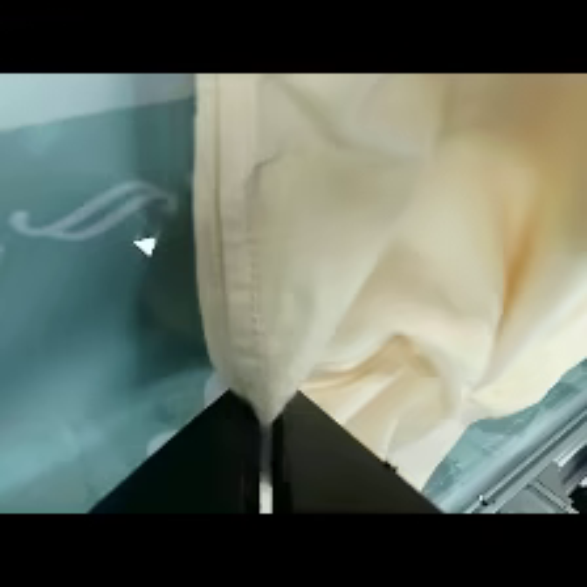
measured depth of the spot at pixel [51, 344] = 13 centimeters
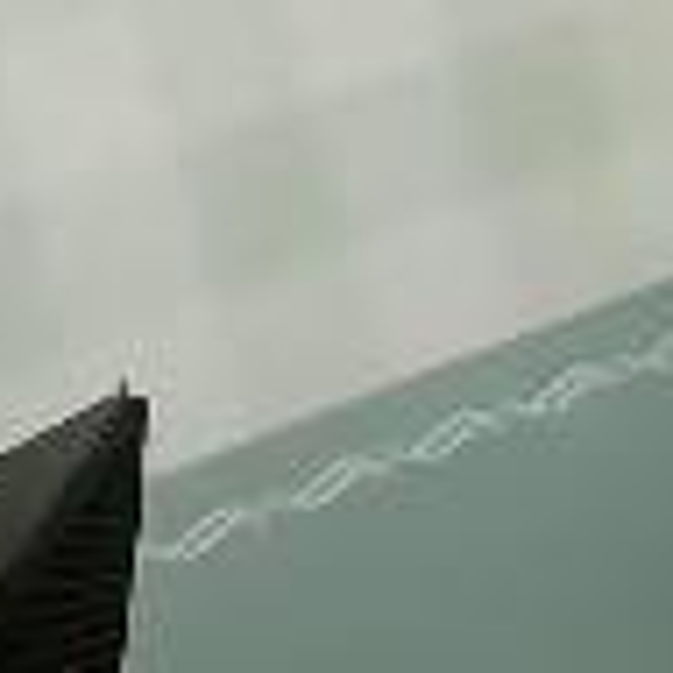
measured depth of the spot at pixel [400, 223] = 46 centimeters
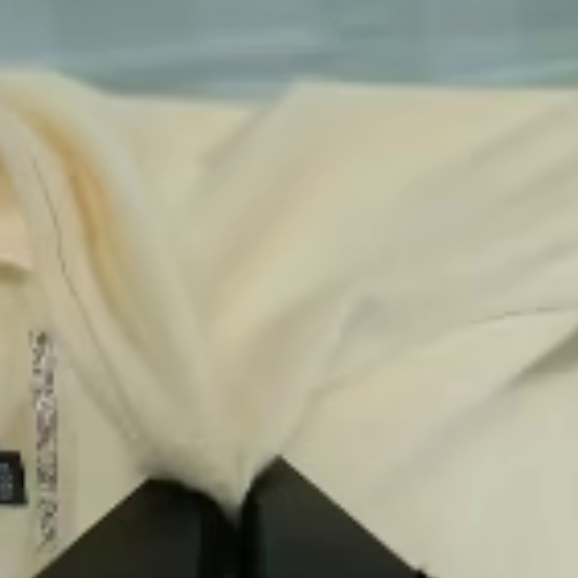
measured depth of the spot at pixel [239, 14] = 28 centimeters
